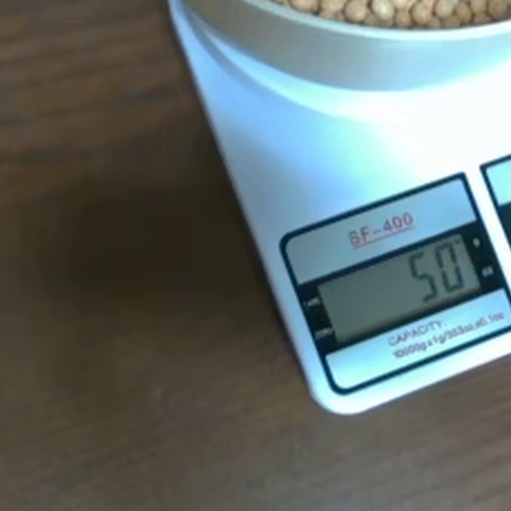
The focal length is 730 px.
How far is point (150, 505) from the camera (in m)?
0.236
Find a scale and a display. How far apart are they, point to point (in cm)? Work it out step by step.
Scale: pixel (474, 208), depth ≈ 24.4 cm
Display: pixel (420, 280), depth ≈ 24.0 cm
Offset across the image ≈ 3.1 cm
Depth offset = 24.4 - 24.0 = 0.4 cm
Total distance = √(offset across the image² + depth offset²) = √(3.1² + 0.4²) = 3.1 cm
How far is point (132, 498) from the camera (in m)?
0.236
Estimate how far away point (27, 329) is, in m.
0.247
